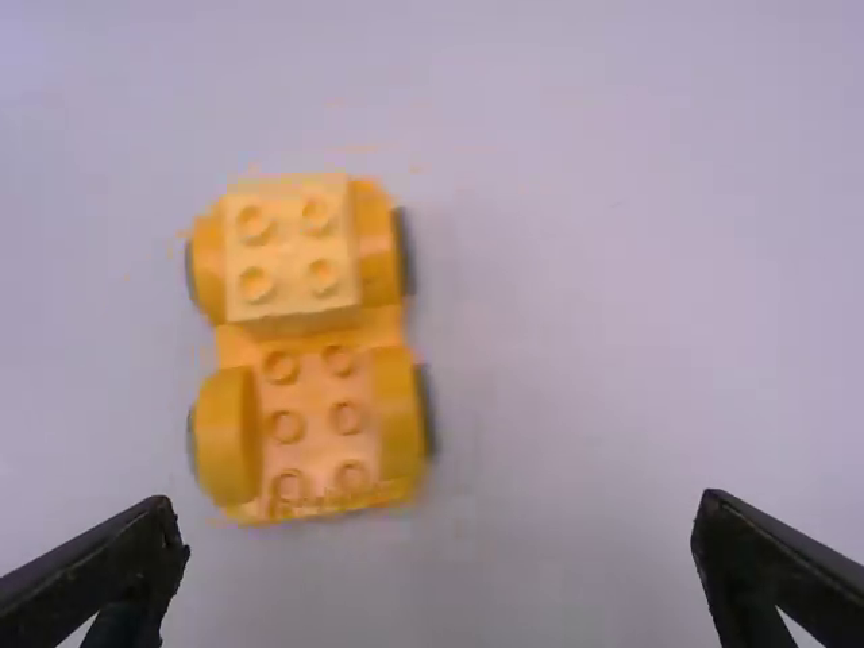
1. What is the remaining forward travel for the fingers to reach the pale yellow block at x=290, y=250 in centimetres? No need to be exact. Tell me briefly.
Approx. 6 cm.
2. Relative to where the hand is now, is the pale yellow block at x=290, y=250 left or right? Tell me briefly.
Looks like left.
3. From what the wrist cam shows, up or down to be dead-on the pale yellow block at x=290, y=250? Answer in a sentence.
I'd say up.
